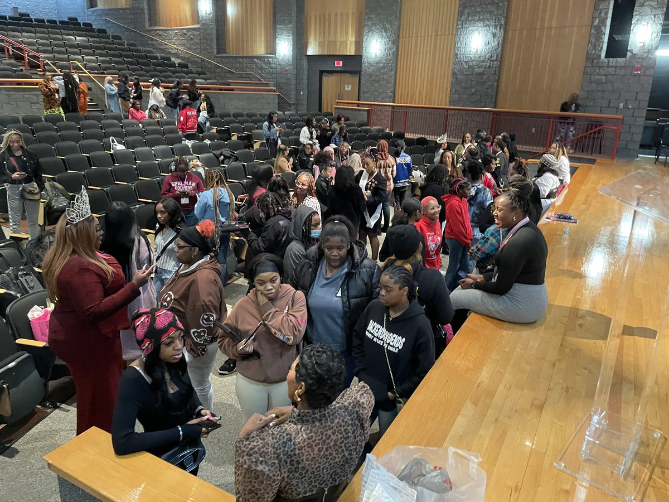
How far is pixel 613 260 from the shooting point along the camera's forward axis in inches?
196

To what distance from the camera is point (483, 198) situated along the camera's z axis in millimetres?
5078

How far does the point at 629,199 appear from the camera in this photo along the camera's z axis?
2.41 m

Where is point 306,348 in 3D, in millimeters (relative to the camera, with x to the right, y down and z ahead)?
(-93, 329, 1578)

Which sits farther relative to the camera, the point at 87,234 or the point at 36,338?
the point at 36,338

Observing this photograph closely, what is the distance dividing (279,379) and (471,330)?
1567mm

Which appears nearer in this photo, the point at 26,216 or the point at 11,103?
the point at 26,216

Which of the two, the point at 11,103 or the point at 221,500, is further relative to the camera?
the point at 11,103

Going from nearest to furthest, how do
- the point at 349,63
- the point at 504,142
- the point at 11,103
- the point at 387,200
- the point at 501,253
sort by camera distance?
the point at 501,253, the point at 387,200, the point at 504,142, the point at 11,103, the point at 349,63

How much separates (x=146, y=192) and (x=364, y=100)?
11.9m

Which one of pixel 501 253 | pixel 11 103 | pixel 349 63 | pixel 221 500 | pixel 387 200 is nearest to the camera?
pixel 221 500

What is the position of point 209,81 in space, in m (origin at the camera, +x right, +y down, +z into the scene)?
(-4.35, -5.89, 16.30)

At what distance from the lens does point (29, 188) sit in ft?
19.1

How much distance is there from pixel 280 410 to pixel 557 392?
190 centimetres

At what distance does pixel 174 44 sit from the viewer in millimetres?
19656

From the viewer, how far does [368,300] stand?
8.86ft

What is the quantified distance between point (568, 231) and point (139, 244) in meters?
5.07

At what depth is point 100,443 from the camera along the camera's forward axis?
2.10 metres

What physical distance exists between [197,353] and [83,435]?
70 cm

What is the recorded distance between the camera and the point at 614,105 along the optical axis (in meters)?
12.3

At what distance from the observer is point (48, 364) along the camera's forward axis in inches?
120

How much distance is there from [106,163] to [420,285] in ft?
20.9

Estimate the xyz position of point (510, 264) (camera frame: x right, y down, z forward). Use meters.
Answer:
(1.14, 0.08, 3.04)
